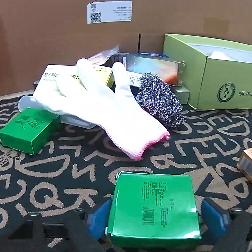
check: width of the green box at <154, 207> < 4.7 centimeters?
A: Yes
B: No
B

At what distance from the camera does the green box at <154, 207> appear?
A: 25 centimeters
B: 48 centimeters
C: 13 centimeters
C

